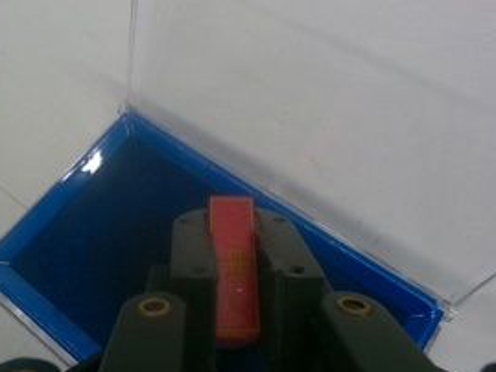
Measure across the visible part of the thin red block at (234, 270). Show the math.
Physical size ~ 3.6 cm
Endpoints: (230, 196), (239, 345)
Size in pixels = sqrt((239 - 230)**2 + (345 - 196)**2) = 149 px
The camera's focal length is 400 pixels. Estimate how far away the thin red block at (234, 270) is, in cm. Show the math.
Distance from the camera = focal length * physical size / size in pixels = 400 * 3.6 / 149 = 9.7 cm
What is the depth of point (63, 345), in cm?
12.7
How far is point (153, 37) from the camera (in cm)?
19.7
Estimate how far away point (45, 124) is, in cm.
18.0
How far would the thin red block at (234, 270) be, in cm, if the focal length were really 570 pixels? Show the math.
Distance from the camera = focal length * physical size / size in pixels = 570 * 3.6 / 149 = 13.8 cm
